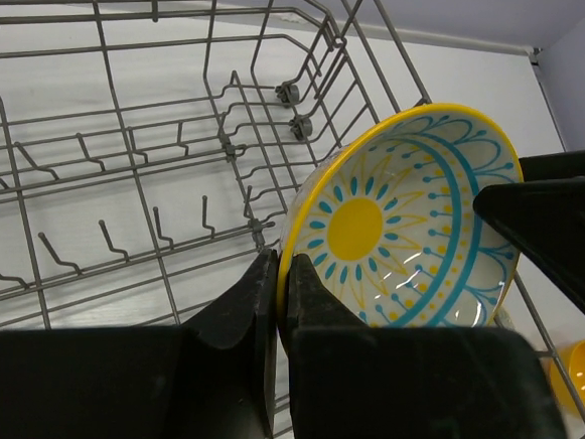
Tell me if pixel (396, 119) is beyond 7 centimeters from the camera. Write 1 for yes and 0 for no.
1
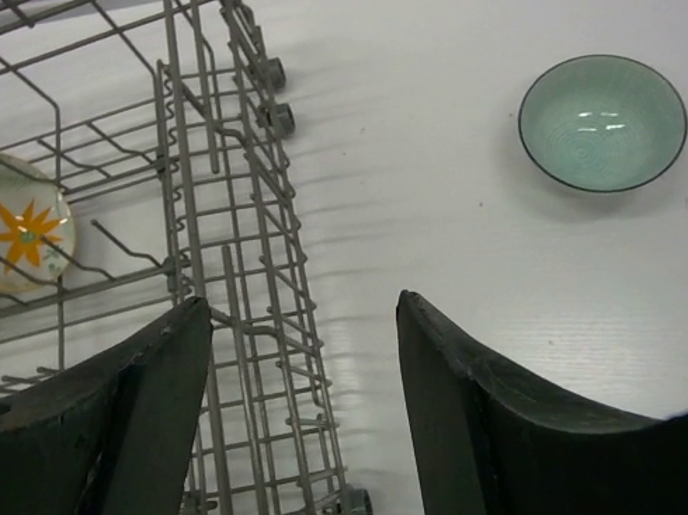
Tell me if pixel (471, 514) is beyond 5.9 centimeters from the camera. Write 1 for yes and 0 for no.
1
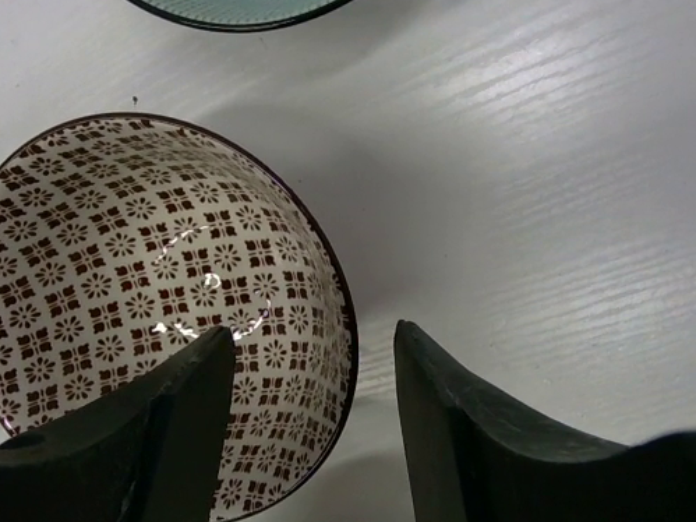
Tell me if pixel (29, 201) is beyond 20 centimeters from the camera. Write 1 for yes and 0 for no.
0
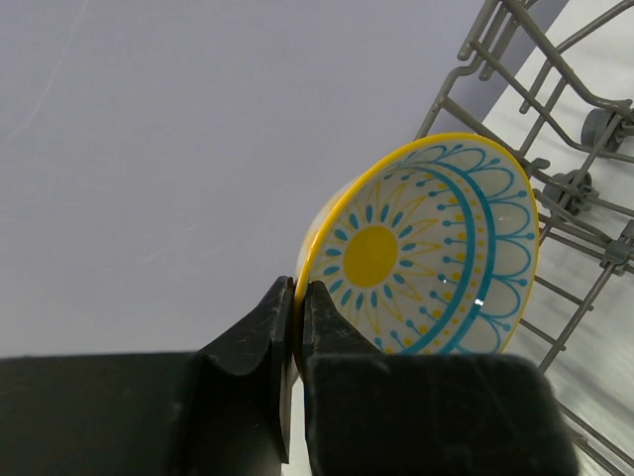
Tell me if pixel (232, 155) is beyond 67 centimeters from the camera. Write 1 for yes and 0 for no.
0
